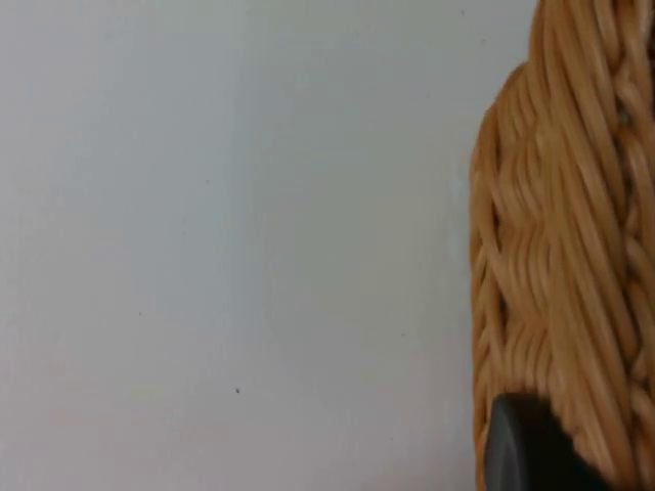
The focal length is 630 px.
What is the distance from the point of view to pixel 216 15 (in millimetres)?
160

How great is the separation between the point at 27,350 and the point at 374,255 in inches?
3.37

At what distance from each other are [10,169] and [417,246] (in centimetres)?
9.9

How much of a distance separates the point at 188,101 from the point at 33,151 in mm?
38

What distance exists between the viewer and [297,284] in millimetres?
161

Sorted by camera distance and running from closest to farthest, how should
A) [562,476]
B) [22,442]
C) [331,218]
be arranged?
1. [562,476]
2. [22,442]
3. [331,218]

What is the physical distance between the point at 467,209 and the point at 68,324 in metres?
0.10

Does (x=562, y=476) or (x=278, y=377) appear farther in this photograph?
(x=278, y=377)

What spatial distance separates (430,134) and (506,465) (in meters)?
0.09

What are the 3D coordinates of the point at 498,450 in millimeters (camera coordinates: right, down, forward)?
(29, 33, 109)

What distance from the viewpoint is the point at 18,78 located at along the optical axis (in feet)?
0.47

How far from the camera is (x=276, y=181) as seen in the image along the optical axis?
16.1 centimetres

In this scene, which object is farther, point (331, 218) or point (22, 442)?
point (331, 218)

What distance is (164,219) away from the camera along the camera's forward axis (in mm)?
152

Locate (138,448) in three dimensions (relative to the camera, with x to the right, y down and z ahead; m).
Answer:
(-0.044, 0.044, 0.145)

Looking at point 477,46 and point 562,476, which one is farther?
point 477,46

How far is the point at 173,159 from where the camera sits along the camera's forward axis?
0.15 meters

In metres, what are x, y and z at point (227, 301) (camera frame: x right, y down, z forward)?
(-0.026, 0.011, 0.155)

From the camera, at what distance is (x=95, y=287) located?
14.5 centimetres

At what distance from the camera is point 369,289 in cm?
16.5

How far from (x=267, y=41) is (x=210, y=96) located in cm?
2.2

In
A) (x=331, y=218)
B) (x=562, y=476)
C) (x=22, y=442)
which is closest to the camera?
(x=562, y=476)

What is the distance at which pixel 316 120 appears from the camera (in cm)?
16.6
